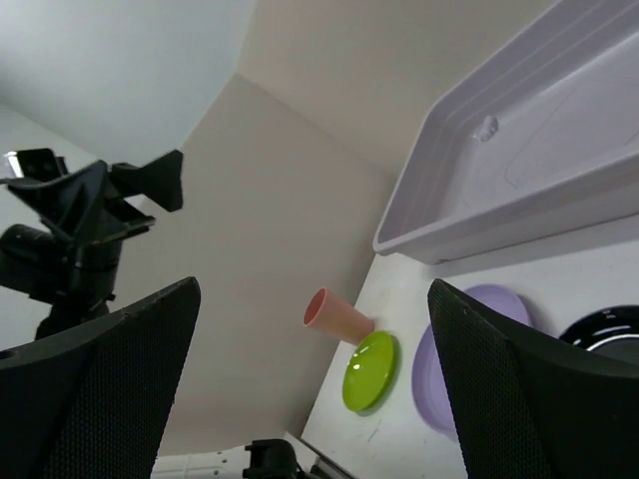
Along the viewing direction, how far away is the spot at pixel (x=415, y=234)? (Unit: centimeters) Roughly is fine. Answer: approx. 58 centimeters
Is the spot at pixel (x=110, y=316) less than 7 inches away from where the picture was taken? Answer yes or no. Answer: yes
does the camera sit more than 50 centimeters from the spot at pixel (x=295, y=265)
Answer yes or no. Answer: yes
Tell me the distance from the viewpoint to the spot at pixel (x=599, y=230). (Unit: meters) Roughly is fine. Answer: approx. 0.43 meters
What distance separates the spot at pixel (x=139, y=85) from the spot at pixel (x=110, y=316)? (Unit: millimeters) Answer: approx. 1446 millimeters
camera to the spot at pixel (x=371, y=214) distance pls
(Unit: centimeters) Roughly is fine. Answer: approx. 110 centimeters
